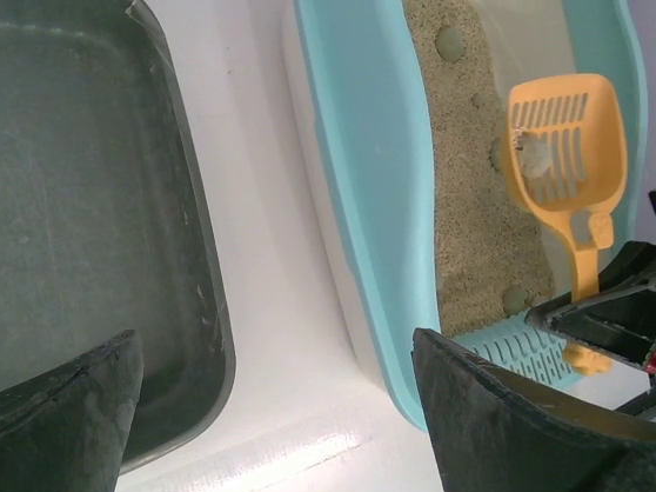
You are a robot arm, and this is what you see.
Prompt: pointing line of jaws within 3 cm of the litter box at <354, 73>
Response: no

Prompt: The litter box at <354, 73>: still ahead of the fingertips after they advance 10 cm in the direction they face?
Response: yes

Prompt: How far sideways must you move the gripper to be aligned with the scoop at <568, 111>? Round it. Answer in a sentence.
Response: For the fingers to line up with the scoop, the hand should shift 23 cm to the right.

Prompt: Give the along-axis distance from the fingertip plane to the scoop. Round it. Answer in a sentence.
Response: Projected onto the approach axis, the distance from the fingertips to the scoop comes to 26 cm.

